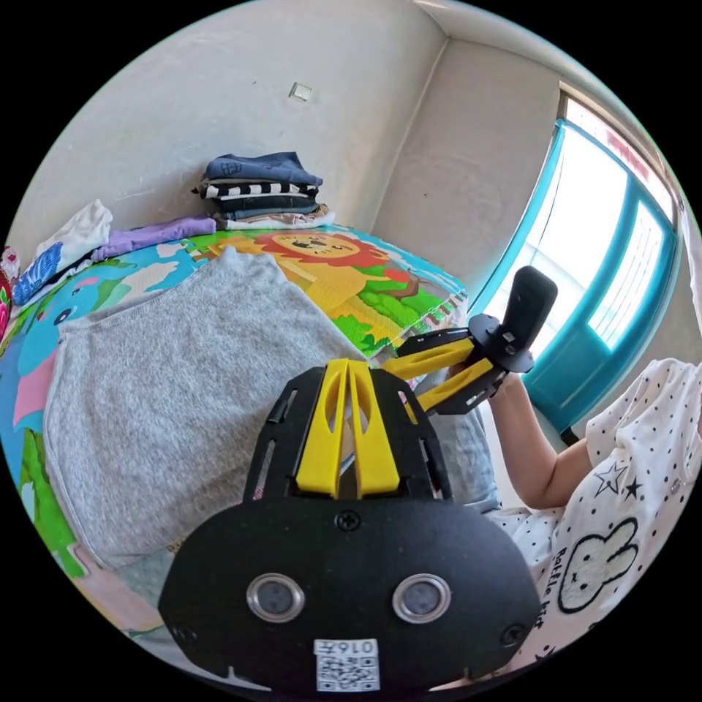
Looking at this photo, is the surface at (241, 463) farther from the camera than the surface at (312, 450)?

Yes

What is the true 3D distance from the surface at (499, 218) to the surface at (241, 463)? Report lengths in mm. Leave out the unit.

1886

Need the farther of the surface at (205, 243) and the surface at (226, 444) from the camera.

surface at (205, 243)

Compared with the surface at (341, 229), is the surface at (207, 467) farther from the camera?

No

